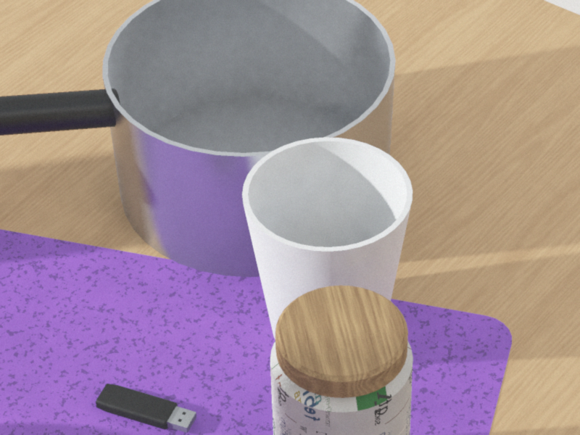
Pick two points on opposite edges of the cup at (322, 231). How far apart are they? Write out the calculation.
Physical span: about 8.4 cm
Endpoints: (254, 247), (408, 212)
Span in the image = sqrt((408 - 254)^2 + (247 - 212)^2) = 158 px
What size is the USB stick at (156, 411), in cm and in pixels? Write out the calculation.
Physical span: about 5.5 cm
Endpoints: (99, 394), (193, 422)
Span in the image = sqrt((193 - 99)^2 + (422 - 394)^2) = 98 px
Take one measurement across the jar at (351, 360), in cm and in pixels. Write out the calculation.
Physical span: about 6.7 cm
Endpoints: (270, 360), (412, 360)
Span in the image = 412 - 270 = 142 px
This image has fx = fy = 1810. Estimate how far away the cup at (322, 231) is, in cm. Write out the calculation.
Depth = focal length * physical span / span in the image = 1810 * 8.4 / 158 = 96.2 cm
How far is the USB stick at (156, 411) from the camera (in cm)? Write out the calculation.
Depth = focal length * physical span / span in the image = 1810 * 5.5 / 98 = 101.6 cm
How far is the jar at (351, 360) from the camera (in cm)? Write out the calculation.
Depth = focal length * physical span / span in the image = 1810 * 6.7 / 142 = 85.4 cm
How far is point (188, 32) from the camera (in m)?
1.122
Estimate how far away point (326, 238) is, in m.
1.019
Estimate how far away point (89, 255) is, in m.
1.068
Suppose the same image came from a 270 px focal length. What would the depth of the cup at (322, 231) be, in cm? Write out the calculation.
Depth = focal length * physical span / span in the image = 270 * 8.4 / 158 = 14.4 cm
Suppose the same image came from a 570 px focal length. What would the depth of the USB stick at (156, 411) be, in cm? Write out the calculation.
Depth = focal length * physical span / span in the image = 570 * 5.5 / 98 = 32.0 cm
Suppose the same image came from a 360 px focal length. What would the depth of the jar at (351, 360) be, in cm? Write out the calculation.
Depth = focal length * physical span / span in the image = 360 * 6.7 / 142 = 17.0 cm
